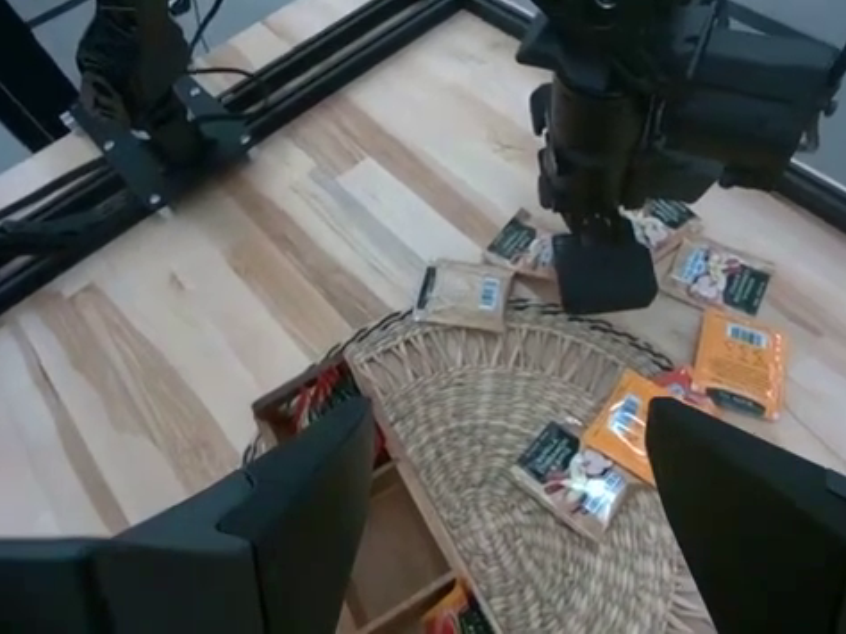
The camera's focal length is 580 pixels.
how far left right up down to get on the dark label at (547,458)
5.4 centimeters right, 18.3 centimeters down.

How far to go forward till I'm level with the dark label at (547,458)?
25.4 centimeters.

